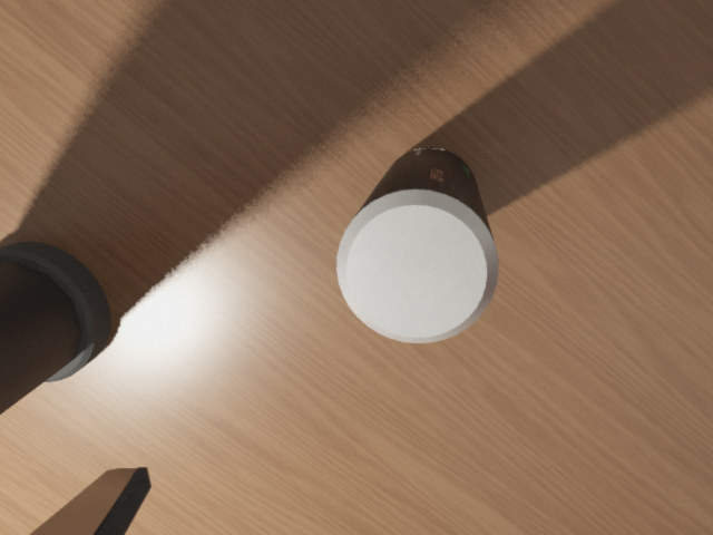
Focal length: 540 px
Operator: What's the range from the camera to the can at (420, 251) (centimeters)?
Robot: 16.9 cm.
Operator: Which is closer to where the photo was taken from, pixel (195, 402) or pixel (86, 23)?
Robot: Pixel (86, 23).
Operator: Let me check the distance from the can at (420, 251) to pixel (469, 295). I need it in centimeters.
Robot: 2.2 cm.
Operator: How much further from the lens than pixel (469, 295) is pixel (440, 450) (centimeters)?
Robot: 17.7 cm.
